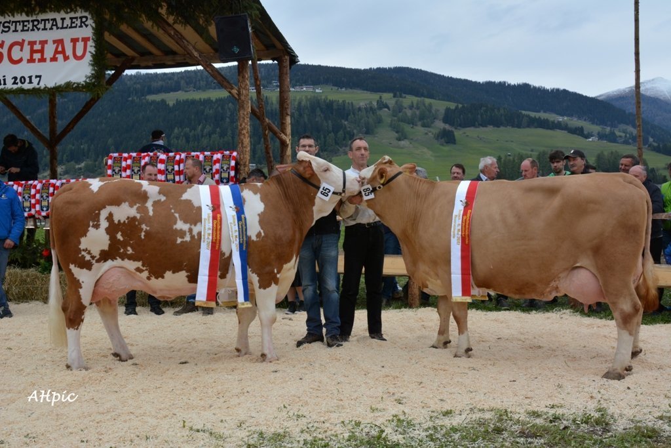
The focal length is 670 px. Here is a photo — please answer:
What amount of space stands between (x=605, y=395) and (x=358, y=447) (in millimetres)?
2412

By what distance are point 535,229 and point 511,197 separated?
1.41 feet

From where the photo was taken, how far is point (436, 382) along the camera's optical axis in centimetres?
610

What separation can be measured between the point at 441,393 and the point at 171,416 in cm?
226

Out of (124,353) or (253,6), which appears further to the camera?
(253,6)

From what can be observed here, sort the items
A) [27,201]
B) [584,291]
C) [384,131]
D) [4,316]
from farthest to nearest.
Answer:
[384,131], [27,201], [4,316], [584,291]

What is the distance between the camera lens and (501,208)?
22.2 feet

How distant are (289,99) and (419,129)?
56456 millimetres

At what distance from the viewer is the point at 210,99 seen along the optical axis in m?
64.8

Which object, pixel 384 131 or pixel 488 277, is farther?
pixel 384 131

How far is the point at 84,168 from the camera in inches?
1973

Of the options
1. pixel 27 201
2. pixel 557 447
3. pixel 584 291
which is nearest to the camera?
pixel 557 447

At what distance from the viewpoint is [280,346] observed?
303 inches

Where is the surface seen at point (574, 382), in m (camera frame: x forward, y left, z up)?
(6.09, -2.16, -1.43)

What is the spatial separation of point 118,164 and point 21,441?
677cm

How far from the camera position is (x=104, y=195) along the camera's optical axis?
21.7 feet

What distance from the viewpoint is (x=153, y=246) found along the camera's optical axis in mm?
6570

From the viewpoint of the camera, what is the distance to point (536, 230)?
6.53 m

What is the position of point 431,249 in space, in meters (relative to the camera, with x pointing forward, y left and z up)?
(7.02, -1.00, -0.27)

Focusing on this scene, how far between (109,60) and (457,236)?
32.4ft

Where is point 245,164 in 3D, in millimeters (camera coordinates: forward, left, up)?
(10406, 1390, 920)

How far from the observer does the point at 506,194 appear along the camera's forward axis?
6809 mm

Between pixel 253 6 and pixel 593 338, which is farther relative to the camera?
pixel 253 6
